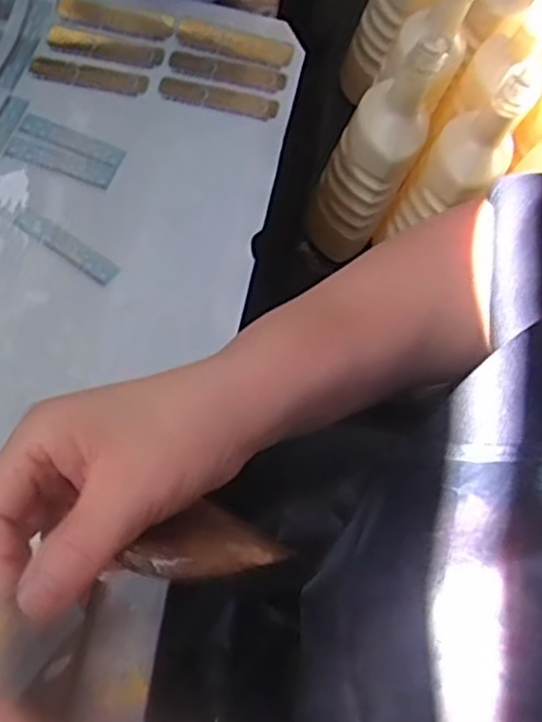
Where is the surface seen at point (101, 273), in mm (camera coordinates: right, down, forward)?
(-119, -61, 484)

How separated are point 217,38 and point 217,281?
21.8cm

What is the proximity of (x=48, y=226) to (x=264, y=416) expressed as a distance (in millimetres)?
277

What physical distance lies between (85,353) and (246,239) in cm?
14.3

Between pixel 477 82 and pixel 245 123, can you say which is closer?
pixel 245 123

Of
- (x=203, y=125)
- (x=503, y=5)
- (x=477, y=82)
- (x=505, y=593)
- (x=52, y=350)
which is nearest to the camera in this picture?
(x=505, y=593)

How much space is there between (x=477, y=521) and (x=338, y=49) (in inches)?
35.92

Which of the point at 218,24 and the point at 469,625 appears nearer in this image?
the point at 469,625

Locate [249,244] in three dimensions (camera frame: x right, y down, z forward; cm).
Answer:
(-1.8, -8.3, 51.5)

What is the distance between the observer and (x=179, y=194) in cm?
52.6

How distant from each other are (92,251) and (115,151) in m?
0.09

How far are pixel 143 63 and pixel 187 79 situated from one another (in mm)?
38

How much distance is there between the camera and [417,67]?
0.62 m

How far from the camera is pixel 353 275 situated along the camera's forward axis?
354 mm

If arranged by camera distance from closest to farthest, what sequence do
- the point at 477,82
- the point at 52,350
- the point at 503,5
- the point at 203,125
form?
the point at 52,350, the point at 203,125, the point at 477,82, the point at 503,5

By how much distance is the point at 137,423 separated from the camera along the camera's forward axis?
268 mm

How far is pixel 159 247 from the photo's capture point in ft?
1.66

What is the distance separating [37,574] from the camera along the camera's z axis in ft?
0.81

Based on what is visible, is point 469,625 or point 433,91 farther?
point 433,91

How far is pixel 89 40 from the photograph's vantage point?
562 mm

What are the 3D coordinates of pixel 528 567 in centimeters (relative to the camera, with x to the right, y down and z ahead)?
(8.3, 6.9, 25.0)

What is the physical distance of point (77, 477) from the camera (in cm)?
26.2

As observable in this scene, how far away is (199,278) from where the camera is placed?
0.50 m
